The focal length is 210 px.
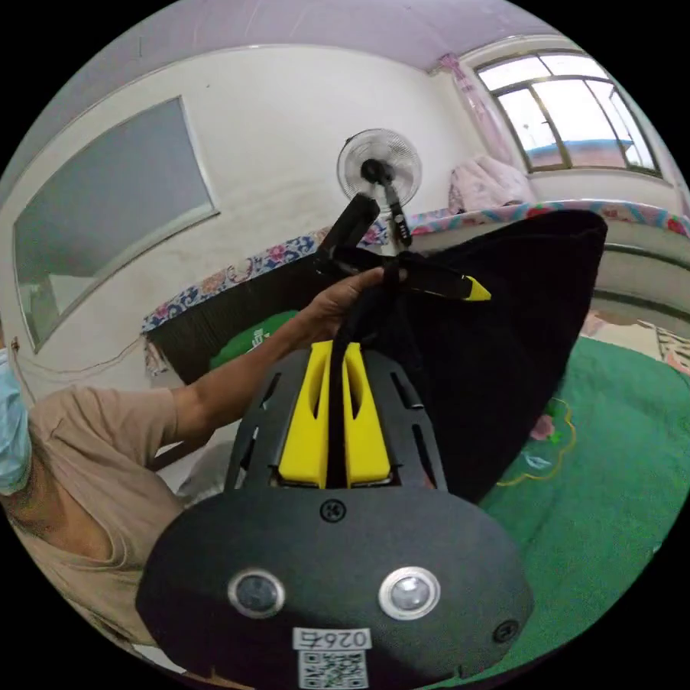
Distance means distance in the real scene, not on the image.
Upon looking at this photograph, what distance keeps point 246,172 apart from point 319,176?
2.066 feet

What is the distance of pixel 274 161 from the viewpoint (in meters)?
1.385

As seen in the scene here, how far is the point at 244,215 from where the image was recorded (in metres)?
1.454

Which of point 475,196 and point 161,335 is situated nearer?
point 161,335

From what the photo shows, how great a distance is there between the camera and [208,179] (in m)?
1.228

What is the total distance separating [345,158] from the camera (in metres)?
1.175

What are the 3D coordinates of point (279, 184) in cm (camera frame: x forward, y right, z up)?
(147.5, -54.5, 134.8)

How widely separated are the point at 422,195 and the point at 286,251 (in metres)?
1.747

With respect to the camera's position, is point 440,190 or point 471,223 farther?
point 440,190

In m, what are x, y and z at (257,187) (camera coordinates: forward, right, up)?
(1.415, -0.716, 1.296)

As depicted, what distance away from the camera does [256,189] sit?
4.649 ft

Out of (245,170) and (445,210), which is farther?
(445,210)

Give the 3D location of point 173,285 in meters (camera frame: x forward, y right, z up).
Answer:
(1.376, -1.385, 0.486)

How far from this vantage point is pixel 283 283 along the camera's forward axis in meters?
1.564

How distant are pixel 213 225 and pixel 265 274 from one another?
2.105 feet

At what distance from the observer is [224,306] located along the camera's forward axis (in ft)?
4.721

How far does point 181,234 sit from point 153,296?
0.545 meters

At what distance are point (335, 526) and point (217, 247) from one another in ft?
6.290

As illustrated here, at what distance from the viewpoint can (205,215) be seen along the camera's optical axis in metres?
1.329

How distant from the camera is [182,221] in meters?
1.263

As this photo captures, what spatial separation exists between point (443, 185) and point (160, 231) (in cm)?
306.6
